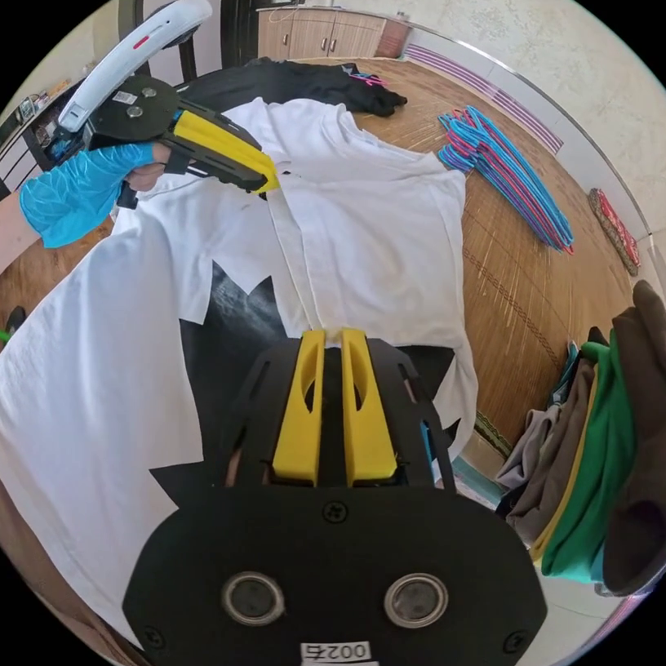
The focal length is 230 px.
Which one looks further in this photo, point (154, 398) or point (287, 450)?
point (154, 398)

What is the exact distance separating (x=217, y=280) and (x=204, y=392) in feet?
0.324

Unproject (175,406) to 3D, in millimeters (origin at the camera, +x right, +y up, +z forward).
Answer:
(-124, -57, 150)

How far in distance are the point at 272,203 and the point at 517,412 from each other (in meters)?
0.375

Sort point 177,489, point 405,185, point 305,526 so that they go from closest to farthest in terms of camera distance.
point 305,526 → point 177,489 → point 405,185

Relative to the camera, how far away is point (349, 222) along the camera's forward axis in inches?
8.78

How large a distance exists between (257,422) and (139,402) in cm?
14.7

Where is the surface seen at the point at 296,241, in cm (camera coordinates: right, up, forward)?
(-3.4, 8.6, 20.5)

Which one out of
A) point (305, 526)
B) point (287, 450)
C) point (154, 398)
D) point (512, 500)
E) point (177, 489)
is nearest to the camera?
point (305, 526)

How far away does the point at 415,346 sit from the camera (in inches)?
7.82

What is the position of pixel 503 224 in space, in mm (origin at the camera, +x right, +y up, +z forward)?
(301, 194, 313)

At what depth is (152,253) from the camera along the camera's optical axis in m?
0.182

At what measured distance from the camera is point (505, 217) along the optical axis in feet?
1.058

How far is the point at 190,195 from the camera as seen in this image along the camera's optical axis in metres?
0.208

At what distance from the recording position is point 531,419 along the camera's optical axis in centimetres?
21.1

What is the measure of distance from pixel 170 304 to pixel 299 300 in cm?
11.8

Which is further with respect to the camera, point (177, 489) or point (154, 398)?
point (154, 398)

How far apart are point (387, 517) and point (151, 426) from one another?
181 mm

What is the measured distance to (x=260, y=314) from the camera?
187mm

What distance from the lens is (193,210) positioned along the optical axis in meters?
0.204

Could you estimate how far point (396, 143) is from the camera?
0.316m

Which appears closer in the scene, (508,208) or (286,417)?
(286,417)

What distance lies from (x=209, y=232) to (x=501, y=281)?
1.209ft
